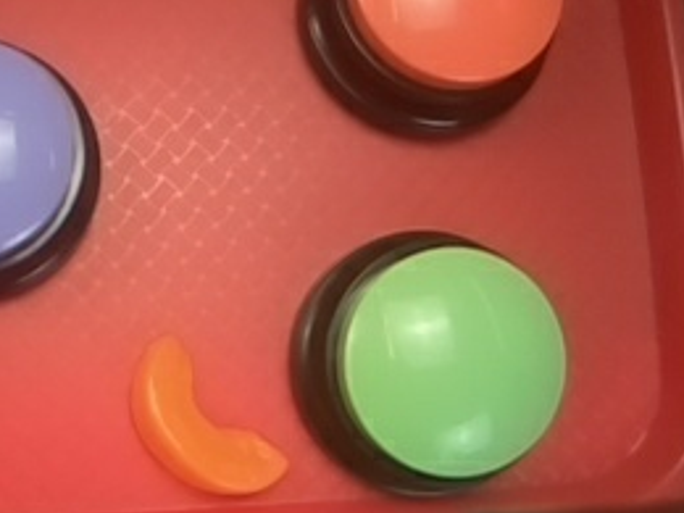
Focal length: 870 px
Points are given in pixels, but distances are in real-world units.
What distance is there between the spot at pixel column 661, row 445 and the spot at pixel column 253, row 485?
~14.2 cm

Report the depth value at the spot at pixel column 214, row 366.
~28.8 cm

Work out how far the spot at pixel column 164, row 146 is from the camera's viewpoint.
~29.6 cm

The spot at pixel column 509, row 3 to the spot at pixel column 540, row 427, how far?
~13.3 cm

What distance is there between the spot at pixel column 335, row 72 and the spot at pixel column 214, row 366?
~10.7 cm

